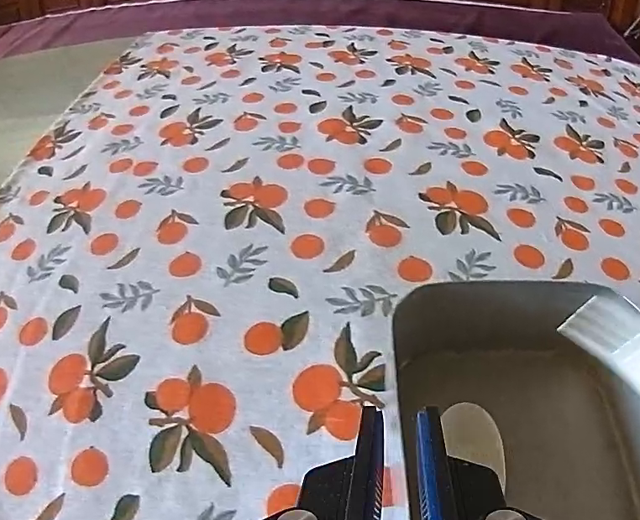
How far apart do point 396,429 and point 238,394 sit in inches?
3.15

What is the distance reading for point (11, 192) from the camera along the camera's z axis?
15.13 inches

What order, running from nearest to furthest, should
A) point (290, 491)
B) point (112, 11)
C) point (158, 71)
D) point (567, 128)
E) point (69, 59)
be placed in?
point (290, 491) < point (567, 128) < point (158, 71) < point (69, 59) < point (112, 11)

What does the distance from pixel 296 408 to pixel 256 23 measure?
91.3 cm

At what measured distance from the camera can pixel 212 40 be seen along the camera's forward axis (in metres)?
0.595

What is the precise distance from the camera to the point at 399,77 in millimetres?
502

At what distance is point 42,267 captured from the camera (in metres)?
0.319

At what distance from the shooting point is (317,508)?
8.7 cm

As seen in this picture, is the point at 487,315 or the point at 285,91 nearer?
the point at 487,315

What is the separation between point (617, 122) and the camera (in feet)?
1.478

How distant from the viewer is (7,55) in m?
0.984

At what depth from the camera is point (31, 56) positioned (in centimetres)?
63.3

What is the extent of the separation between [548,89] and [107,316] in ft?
1.555

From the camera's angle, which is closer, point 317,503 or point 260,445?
point 317,503

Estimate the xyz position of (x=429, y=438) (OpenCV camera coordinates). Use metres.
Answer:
(0.022, 0.037, 0.100)

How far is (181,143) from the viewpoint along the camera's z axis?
41.8cm

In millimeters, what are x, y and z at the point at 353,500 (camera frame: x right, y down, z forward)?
(5, 43, 86)

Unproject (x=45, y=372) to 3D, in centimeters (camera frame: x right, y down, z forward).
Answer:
(-15.8, 6.0, 25.9)

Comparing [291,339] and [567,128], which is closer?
[291,339]

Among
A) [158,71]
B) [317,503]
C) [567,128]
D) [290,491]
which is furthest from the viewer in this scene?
[158,71]

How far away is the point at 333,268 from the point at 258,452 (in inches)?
4.82

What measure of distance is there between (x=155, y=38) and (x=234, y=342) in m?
0.514

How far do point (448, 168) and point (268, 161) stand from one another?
0.450 feet
